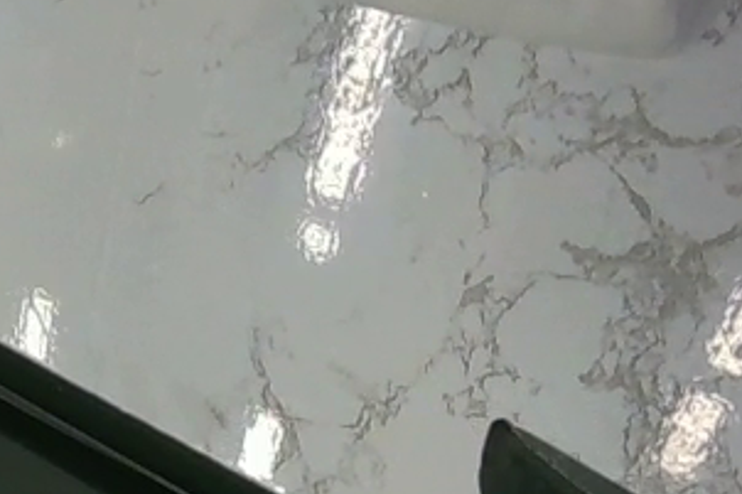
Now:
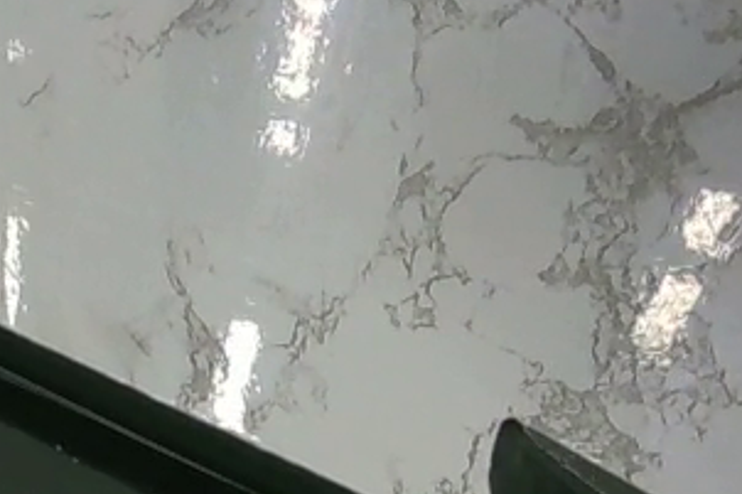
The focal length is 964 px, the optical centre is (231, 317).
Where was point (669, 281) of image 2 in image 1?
[691, 389]
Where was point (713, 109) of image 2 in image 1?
[732, 248]
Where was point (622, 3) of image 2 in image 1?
[658, 158]
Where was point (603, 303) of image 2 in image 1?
[634, 405]
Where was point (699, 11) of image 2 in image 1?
[721, 168]
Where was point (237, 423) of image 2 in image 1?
[297, 492]
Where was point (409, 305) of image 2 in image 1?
[464, 397]
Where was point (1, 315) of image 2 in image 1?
[94, 386]
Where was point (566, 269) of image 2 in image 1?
[603, 373]
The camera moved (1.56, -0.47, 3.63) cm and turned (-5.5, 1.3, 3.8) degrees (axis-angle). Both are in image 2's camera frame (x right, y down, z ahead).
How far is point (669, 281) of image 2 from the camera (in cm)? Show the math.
In image 1: (691, 389)
Lens distortion: small
Without the rotation = (691, 389) rotated by (5.5, -1.3, -3.8) degrees = (665, 267)
Shift in y = 267 - 281 = -14 px
Pixels from centre = 267 - 317 = -50 px
Depth = (focal length * move down - pixels from centre * move ahead) / shift = (964 * (-0.47) - (-50) * 3.63) / (-14) = (-453.08 - (-181.5)) / (-14) = -271.58 / (-14) = 19.4 cm
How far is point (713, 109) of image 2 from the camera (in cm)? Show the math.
In image 1: (732, 248)
Lens distortion: small
Without the rotation = (732, 248) rotated by (5.5, -1.3, -3.8) degrees = (702, 123)
Shift in y = 123 - 109 = 14 px
Pixels from centre = 123 - 317 = -194 px
Depth = (focal length * move down - pixels from centre * move ahead) / shift = (964 * (-0.47) - (-194) * 3.63) / 14 = (-453.08 - (-704.22)) / 14 = 251.14 / 14 = 17.9 cm
